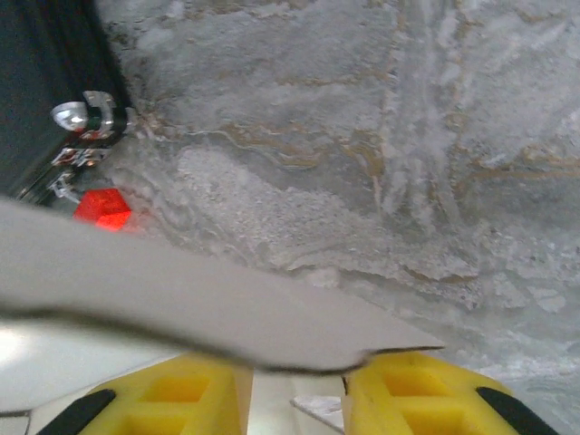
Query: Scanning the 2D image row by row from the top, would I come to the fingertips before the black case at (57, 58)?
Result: No.
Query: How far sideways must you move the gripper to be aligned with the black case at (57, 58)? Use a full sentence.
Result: Lining my fingers up with the black case takes a sideways move of 16.8 centimeters to the left.
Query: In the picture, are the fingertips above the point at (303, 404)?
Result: Yes.
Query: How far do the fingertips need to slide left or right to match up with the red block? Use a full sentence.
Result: Relative to the jaws, the side-to-side position of the red block is 16.3 centimeters to the left.
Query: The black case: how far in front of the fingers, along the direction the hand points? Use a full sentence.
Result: In the gripper's forward direction, the gap from the tips to the black case measures 20.7 centimeters.
